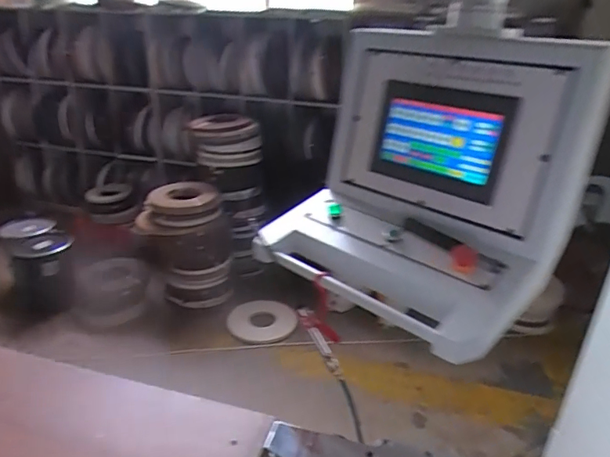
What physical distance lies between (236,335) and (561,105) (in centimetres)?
215.4

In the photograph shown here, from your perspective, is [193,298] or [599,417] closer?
[599,417]

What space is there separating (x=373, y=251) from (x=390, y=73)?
36.4 cm

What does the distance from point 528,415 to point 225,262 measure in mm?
1737

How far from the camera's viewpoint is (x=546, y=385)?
228.2cm

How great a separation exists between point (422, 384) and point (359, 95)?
1773 mm

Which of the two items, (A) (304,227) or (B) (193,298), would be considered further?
(B) (193,298)

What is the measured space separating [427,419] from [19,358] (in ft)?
5.45

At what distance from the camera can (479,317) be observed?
0.69 meters

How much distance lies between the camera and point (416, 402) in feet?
6.95

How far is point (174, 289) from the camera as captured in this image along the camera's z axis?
9.019 ft

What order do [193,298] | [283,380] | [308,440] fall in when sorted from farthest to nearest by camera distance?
[193,298], [283,380], [308,440]

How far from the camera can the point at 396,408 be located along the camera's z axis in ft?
6.98

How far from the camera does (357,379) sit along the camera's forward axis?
246.6cm

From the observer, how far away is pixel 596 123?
0.77m

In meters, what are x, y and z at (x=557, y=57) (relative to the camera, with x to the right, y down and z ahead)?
(0.410, -0.279, 0.747)

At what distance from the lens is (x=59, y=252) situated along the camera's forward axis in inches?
102.18

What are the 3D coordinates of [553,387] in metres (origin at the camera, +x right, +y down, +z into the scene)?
(1.222, 0.785, 2.260)

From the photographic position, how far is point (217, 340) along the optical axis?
2557 mm

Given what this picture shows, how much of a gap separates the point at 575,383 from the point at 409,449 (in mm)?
741

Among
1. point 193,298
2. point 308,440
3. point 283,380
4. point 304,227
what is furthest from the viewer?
point 193,298

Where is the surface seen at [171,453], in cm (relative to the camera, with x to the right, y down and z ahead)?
(-23.2, 39.2, 79.9)

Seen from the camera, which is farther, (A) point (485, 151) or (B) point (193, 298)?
(B) point (193, 298)
